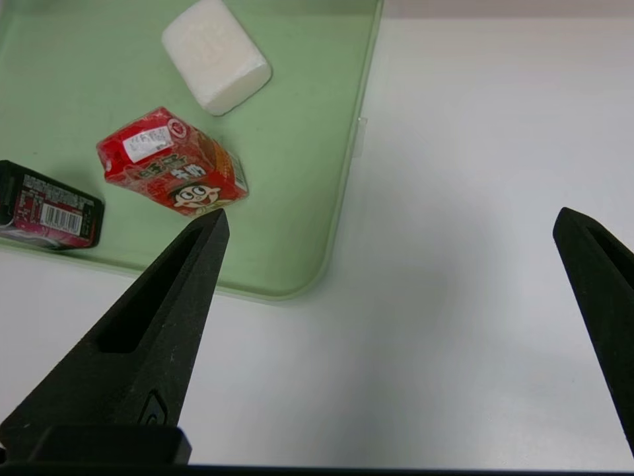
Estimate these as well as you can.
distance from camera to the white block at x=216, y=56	0.32 m
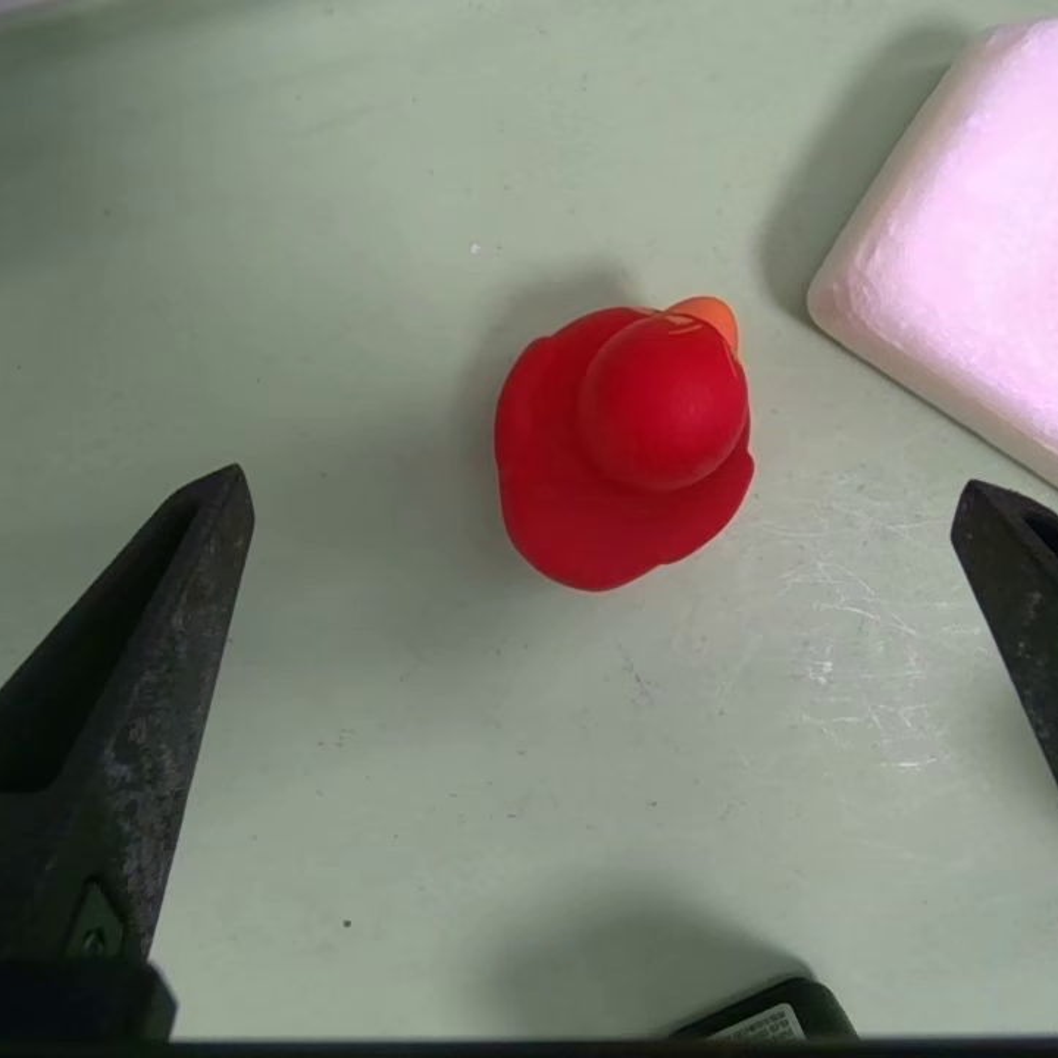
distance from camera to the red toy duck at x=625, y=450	0.15 m
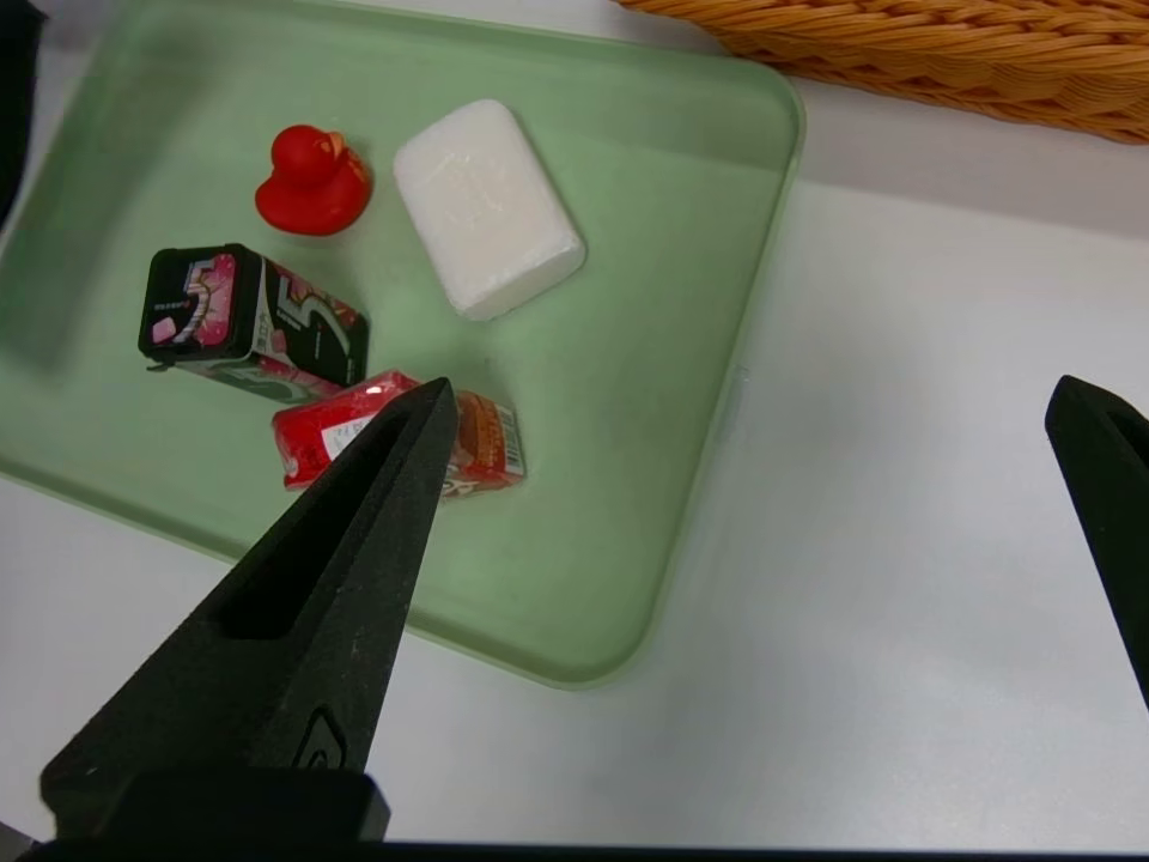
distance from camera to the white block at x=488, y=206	0.32 m
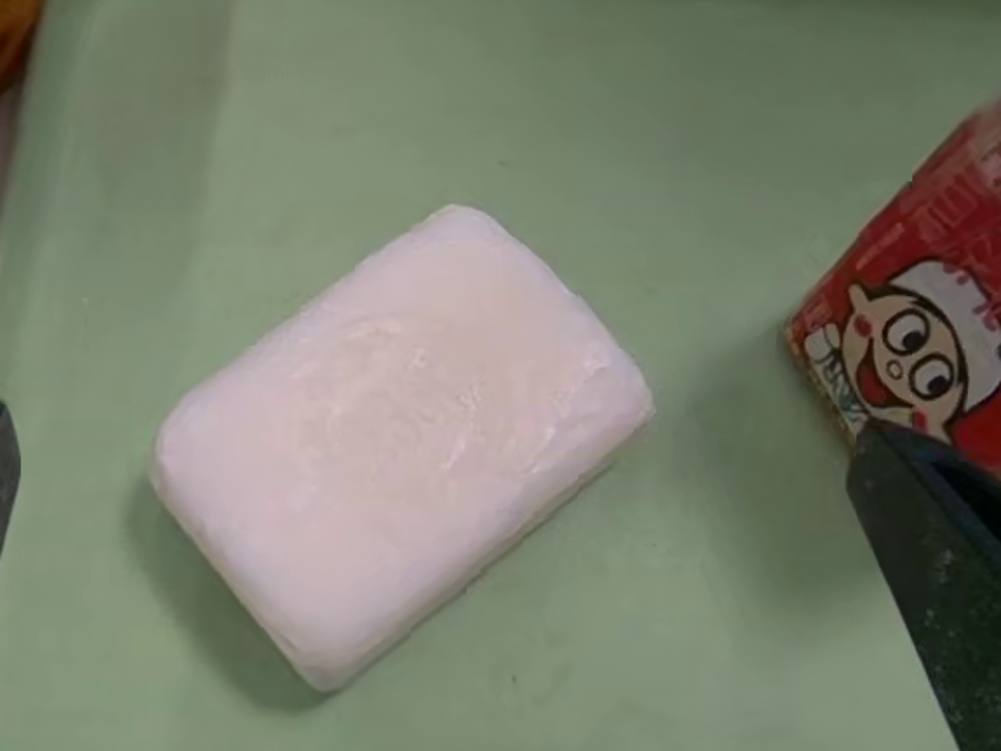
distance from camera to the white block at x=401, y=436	0.21 m
